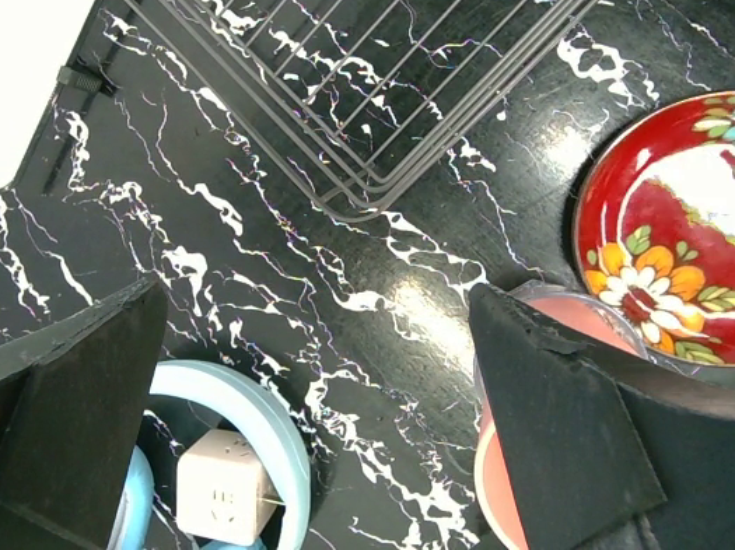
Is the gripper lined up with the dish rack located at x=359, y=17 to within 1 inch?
No
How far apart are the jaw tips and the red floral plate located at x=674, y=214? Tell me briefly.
Roughly 10.9 inches.
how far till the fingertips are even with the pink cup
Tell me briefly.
About 2.5 inches along the axis.
